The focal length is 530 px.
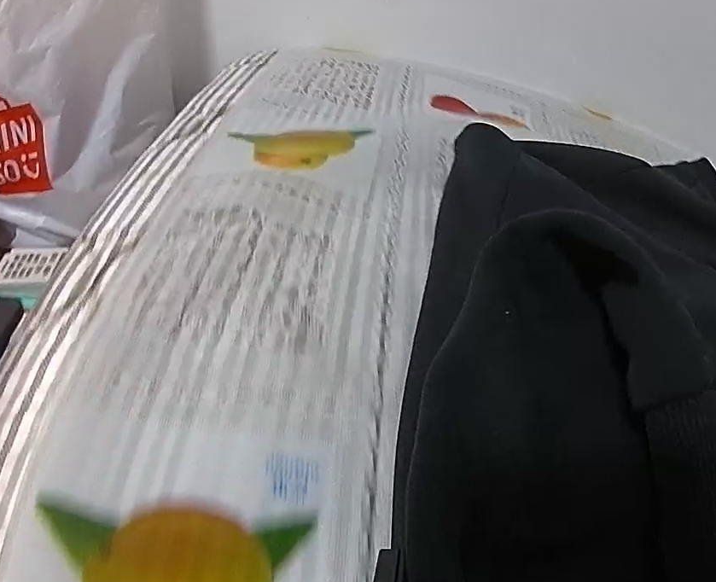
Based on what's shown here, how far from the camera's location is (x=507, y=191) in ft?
0.826

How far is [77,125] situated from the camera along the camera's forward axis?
15.46 inches

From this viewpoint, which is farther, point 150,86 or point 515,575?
point 150,86

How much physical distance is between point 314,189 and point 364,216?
0.106ft

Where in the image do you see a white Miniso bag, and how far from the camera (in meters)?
(42, 95), 0.358 meters

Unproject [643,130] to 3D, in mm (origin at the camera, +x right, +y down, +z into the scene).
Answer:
(280, -184, 472)

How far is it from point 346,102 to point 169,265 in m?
0.203

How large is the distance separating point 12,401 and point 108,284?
0.064 metres

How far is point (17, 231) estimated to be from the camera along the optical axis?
441mm

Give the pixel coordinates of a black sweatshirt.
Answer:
(671, 387)

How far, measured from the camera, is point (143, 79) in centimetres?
42.0

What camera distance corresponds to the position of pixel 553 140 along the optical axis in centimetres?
38.4

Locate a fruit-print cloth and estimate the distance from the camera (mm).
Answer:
(197,352), 180 mm

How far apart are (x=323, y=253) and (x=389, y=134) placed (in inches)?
5.28

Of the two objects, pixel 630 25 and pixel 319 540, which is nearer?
pixel 319 540

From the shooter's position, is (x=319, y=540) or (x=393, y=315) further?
(x=393, y=315)

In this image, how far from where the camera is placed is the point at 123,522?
129 millimetres

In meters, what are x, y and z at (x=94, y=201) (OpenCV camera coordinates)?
(-0.235, -0.093, 0.429)

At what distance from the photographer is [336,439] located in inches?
6.26

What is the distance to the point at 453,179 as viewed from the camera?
0.259 m
